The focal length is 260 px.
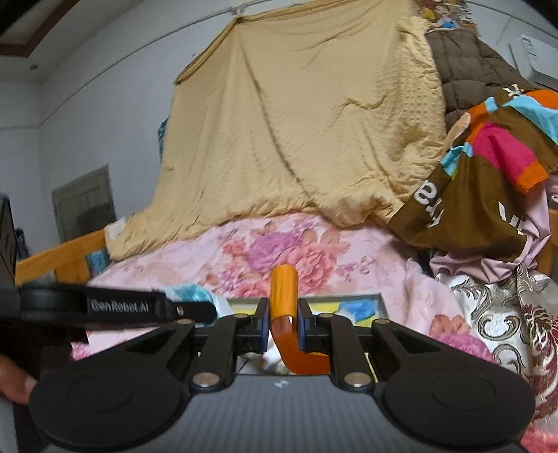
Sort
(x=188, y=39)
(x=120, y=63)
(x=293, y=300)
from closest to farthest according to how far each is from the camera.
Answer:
(x=293, y=300), (x=188, y=39), (x=120, y=63)

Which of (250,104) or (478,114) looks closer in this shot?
(478,114)

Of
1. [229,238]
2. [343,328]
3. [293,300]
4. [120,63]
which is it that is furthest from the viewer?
[120,63]

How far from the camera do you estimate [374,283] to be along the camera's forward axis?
491 mm

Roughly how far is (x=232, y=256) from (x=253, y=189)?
23.0cm

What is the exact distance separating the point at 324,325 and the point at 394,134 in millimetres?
726

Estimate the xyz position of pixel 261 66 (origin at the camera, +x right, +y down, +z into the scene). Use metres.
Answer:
(-0.084, -0.743, 0.908)

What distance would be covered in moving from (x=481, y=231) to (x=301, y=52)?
0.992m

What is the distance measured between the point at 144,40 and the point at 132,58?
0.136 m

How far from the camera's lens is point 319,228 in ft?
2.134

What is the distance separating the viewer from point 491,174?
1.051ft

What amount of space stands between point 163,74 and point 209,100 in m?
0.459

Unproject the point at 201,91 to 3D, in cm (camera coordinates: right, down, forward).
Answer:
(-38.0, -71.8, 103.2)

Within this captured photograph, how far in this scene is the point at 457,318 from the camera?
0.286 metres

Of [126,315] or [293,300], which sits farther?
[293,300]

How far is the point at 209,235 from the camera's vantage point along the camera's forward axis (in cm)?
72.6

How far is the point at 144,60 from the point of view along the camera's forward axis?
1.100 m

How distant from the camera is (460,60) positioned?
17.31 inches

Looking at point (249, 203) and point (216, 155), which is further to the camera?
point (216, 155)

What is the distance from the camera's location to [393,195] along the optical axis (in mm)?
579

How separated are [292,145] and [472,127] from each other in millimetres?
558

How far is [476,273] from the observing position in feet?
1.121

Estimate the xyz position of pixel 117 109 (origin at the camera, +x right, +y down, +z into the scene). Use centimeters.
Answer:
(-103.5, -83.8, 122.5)
